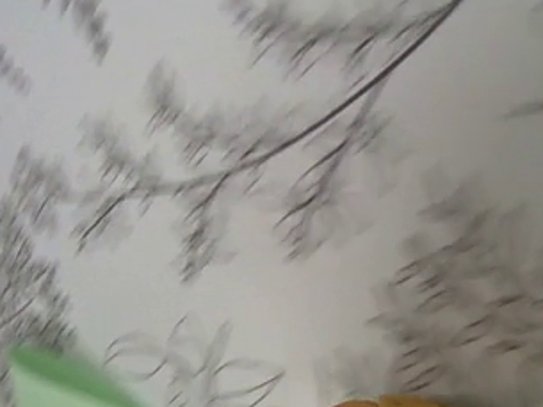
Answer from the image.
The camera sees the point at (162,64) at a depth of 11.2cm.
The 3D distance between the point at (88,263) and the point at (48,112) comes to 3.0cm.
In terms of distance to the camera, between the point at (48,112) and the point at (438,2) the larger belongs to the point at (48,112).
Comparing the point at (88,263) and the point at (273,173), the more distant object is the point at (88,263).
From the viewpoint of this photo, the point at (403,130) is 8.3cm away.
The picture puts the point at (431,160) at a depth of 8.1cm.
